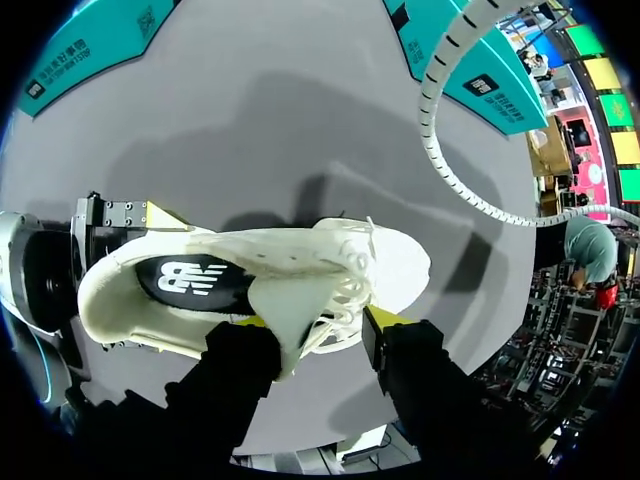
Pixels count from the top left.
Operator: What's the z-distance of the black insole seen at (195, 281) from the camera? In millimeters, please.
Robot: 138 mm, roughly.
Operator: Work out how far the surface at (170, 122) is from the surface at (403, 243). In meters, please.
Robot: Roughly 0.262 m in a straight line.
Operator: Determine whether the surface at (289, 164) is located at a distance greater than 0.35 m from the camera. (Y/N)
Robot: N
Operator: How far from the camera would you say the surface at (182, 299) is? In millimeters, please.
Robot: About 135 mm.
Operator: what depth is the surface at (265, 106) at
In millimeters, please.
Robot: 188 mm, roughly.
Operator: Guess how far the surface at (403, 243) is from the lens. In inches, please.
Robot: 7.1 in, roughly.
